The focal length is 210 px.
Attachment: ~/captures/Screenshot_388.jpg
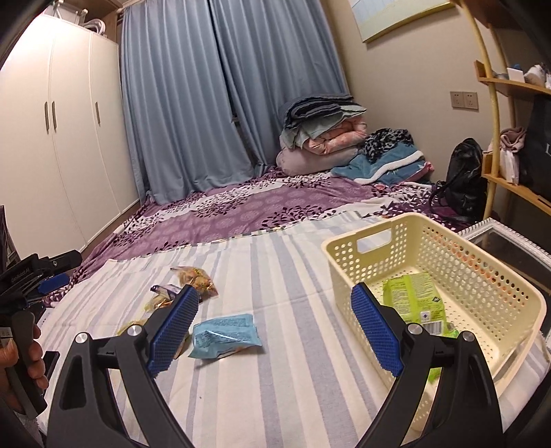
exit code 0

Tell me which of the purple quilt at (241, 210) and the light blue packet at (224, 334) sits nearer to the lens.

the light blue packet

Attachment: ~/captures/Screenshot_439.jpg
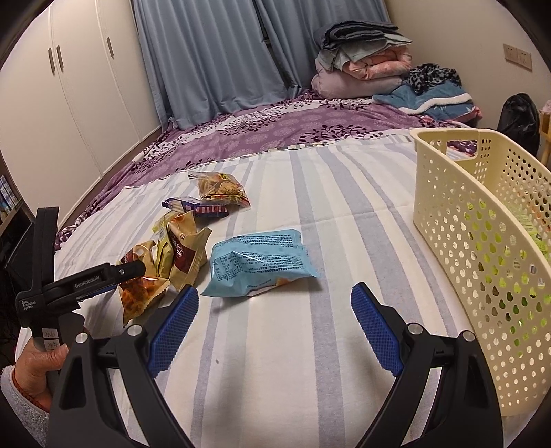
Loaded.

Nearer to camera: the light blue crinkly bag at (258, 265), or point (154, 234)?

the light blue crinkly bag at (258, 265)

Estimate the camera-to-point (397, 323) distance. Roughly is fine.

74 millimeters

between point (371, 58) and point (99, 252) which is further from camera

point (371, 58)

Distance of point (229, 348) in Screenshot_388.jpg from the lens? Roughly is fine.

255 millimeters

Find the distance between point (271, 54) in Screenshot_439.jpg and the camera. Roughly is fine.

1062 millimeters

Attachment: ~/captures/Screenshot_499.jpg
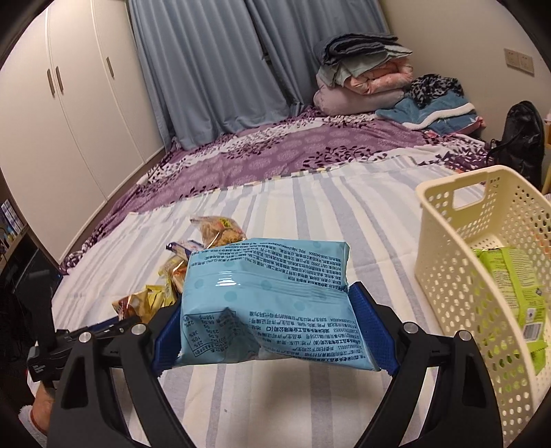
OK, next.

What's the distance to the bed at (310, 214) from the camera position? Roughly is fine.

359 millimeters

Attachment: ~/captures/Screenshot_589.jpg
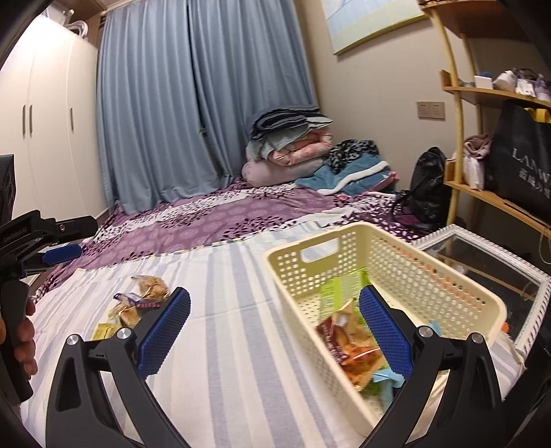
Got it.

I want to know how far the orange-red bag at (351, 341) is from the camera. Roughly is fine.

198 millimeters

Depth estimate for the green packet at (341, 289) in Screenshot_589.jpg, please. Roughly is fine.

278 millimeters

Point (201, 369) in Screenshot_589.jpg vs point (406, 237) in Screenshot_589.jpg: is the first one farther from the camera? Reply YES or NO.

NO

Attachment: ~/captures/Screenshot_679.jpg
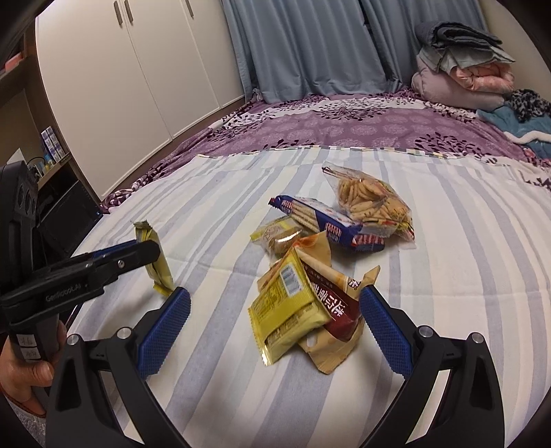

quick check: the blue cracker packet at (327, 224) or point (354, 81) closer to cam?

the blue cracker packet at (327, 224)

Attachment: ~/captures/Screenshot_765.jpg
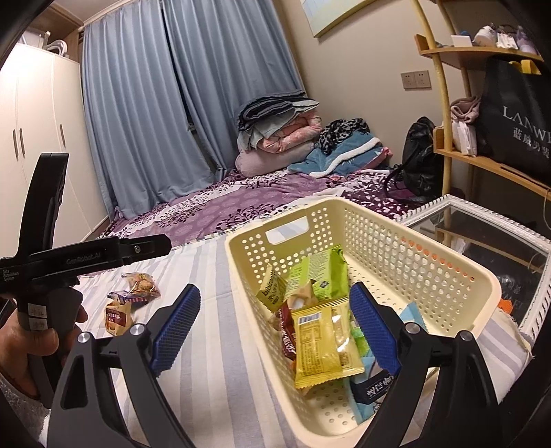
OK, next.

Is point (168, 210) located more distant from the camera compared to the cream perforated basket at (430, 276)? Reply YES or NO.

YES

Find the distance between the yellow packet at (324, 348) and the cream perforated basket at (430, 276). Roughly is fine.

138 millimeters

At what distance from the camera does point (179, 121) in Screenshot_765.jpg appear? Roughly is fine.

1295 millimeters

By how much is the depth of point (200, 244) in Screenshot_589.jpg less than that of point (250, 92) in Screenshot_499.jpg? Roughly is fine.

412 millimeters

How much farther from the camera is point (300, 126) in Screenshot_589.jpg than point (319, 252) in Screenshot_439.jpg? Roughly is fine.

1037 millimeters

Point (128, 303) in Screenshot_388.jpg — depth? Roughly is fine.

406 millimeters

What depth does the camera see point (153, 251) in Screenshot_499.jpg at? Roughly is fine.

410 millimeters

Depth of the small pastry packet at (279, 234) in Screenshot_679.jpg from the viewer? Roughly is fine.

206 millimeters

